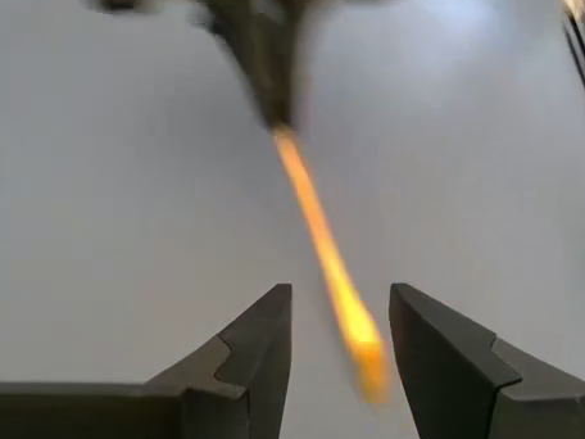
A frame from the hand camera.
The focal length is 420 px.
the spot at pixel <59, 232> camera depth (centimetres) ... 23.1
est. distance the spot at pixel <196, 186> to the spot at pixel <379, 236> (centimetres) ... 11.7
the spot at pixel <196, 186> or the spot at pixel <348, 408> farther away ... spot at pixel <196, 186>
